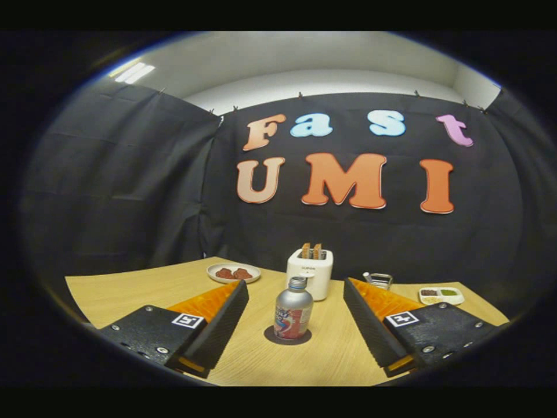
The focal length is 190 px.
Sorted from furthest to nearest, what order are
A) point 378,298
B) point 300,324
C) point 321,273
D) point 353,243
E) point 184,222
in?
point 184,222 → point 353,243 → point 321,273 → point 300,324 → point 378,298

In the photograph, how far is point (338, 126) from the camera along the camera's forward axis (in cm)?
84.9

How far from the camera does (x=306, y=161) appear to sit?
3.015ft

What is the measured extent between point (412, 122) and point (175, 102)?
142.0 cm

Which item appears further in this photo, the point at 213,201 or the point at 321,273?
the point at 213,201

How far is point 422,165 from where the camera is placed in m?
0.651

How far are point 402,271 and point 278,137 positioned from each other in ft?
3.342

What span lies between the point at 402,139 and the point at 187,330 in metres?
0.991

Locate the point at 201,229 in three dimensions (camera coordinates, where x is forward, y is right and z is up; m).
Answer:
(1.161, -0.503, -0.149)

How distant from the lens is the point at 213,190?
118.4 centimetres

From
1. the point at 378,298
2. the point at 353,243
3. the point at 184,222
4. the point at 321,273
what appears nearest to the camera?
the point at 378,298

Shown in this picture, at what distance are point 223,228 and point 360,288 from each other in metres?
1.120

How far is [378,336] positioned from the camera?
0.197ft

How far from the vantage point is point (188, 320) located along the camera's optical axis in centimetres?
7.0

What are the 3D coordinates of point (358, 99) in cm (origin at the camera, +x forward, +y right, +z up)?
(79.9, 41.9, 69.1)

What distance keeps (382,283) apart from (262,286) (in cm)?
45.6

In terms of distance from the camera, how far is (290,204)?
3.098 ft

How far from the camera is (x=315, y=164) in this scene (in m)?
0.895

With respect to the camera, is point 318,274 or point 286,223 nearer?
point 318,274

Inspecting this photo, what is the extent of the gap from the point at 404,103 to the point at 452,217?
2.319 ft

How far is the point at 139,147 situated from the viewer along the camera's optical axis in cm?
78.7

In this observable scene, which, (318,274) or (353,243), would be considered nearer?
(318,274)

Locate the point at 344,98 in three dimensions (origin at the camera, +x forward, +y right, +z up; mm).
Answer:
(838, 349, 712)
